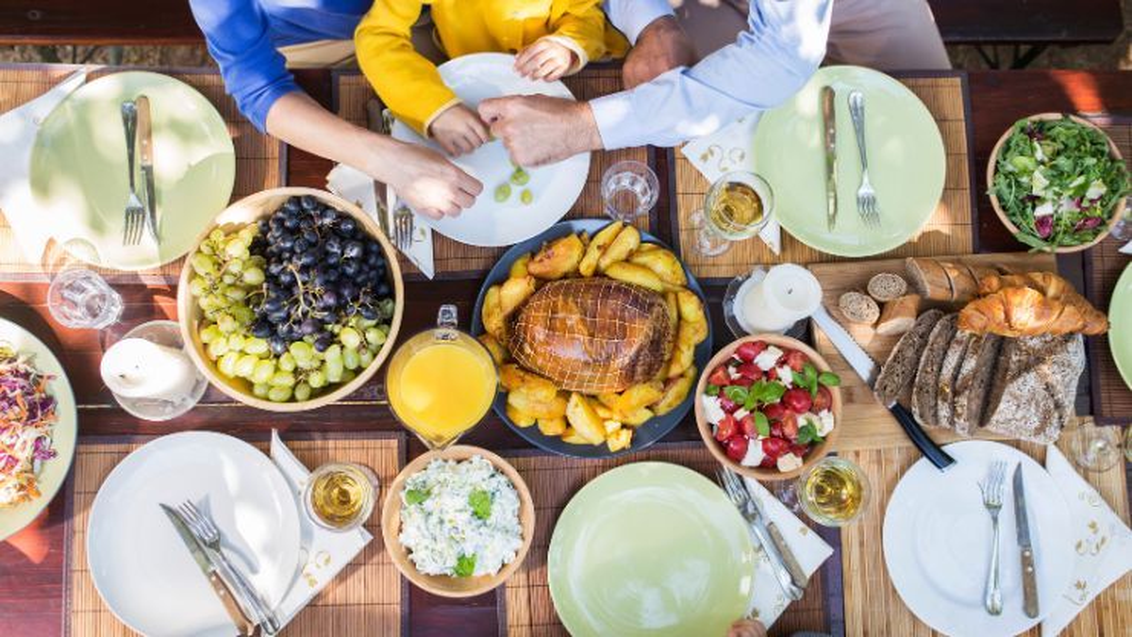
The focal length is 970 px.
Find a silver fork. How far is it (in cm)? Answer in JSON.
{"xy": [993, 510], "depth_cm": 133.1}
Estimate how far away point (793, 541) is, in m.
1.308
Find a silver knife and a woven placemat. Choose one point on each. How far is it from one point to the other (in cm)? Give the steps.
Silver knife: at (871, 380), depth ≈ 133.6 cm
Woven placemat: at (582, 209), depth ≈ 136.6 cm
Offset in the image plane ≈ 46.3 cm
Depth offset = 136.6 - 133.6 = 3.0 cm
Total distance = √(offset in the image plane² + depth offset²) = √(46.3² + 3.0²) = 46.4 cm
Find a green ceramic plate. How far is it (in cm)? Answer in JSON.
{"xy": [104, 178], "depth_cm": 130.3}
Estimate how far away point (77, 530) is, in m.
1.272
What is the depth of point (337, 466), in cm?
126.5
